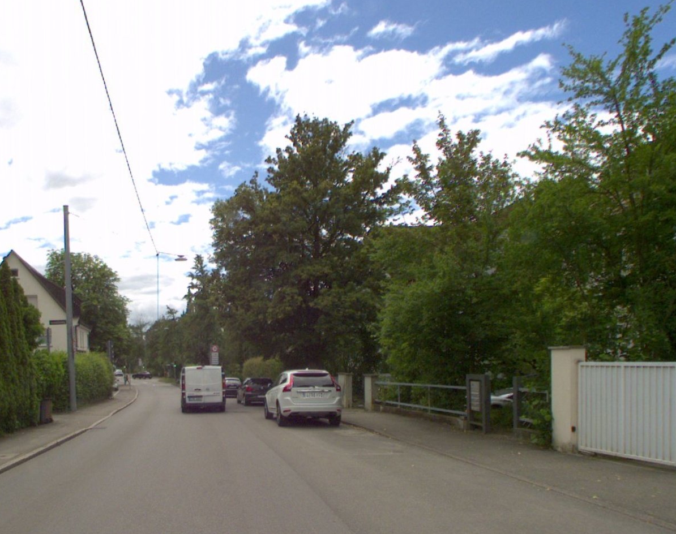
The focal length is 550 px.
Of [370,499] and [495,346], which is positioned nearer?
[370,499]

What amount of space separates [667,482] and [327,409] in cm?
907

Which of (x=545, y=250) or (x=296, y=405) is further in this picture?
(x=296, y=405)

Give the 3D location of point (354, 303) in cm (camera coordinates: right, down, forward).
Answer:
(57, 170, 2649)

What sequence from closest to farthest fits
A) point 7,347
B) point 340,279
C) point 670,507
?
1. point 670,507
2. point 7,347
3. point 340,279

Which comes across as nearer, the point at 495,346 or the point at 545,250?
the point at 545,250

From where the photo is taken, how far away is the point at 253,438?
12.5 metres

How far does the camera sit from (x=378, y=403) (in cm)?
2047

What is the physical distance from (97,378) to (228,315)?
893 centimetres

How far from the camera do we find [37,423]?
15.5 meters

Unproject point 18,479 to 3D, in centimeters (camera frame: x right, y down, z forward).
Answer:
(-495, 320, 736)

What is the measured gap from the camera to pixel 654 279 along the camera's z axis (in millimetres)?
14392

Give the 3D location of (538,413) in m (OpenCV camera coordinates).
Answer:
(3.62, 2.76, 11.19)

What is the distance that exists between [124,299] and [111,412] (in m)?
41.0

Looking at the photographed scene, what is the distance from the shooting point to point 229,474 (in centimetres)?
783

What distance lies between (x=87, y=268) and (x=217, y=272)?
33.0 m

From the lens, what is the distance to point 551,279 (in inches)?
486

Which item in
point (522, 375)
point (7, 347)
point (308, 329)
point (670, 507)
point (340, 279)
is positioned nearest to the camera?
point (670, 507)

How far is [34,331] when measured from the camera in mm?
17354

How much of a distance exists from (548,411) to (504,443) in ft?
3.23

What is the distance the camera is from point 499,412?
15.2m

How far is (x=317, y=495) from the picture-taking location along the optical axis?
6623 millimetres

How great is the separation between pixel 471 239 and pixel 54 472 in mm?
9920
